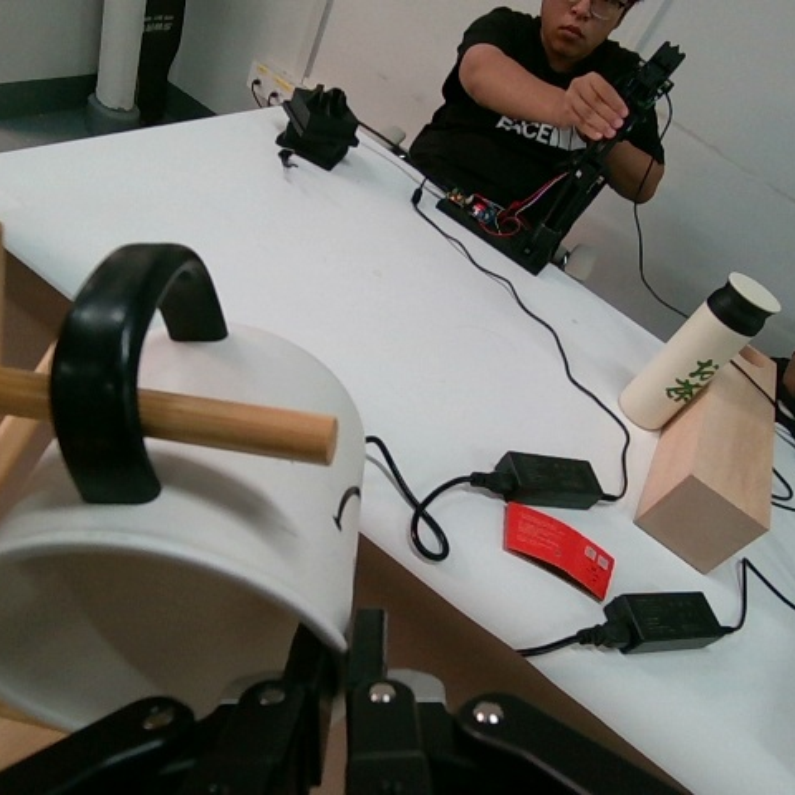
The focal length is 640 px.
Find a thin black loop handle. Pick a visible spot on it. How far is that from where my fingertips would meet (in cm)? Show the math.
Where the fingertips would meet: pixel (344, 647), depth ≈ 16.4 cm
Thin black loop handle: pixel (144, 277), depth ≈ 12.0 cm
Ahead = object depth - fingertip depth = 12.0 - 16.4 = -4.4 cm
Right of the fingertips ≈ -3.5 cm
Down from the fingertips ≈ -8.6 cm
Total distance = √(ahead² + right² + down²) = √((-4.4)² + (-3.5)² + (-8.6)²) = 10.3 cm
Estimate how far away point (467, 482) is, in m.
0.63
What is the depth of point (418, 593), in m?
0.51
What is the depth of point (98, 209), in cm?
69.1
